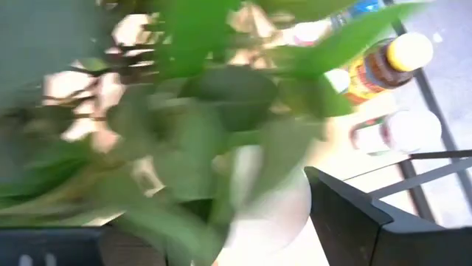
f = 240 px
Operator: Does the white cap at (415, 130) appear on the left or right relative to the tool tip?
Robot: right
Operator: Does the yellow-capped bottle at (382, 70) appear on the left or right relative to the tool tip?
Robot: right
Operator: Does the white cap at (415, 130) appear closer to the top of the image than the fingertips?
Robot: yes
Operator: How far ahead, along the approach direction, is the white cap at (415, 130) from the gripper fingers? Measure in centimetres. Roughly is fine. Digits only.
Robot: 20
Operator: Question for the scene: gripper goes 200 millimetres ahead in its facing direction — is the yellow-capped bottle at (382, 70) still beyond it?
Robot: yes
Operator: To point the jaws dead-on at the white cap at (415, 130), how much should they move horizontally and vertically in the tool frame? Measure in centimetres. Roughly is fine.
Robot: right 23, then down 5
